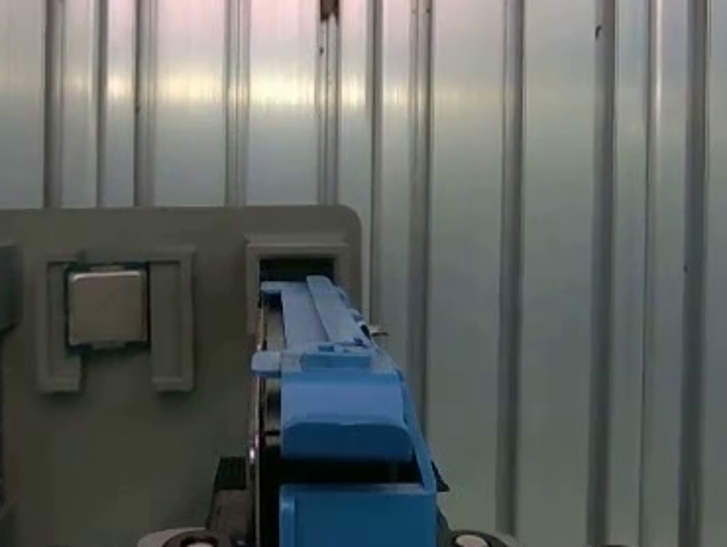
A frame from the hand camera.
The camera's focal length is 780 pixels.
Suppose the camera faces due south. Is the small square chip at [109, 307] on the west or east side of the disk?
East.

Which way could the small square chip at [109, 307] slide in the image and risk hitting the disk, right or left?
Right.

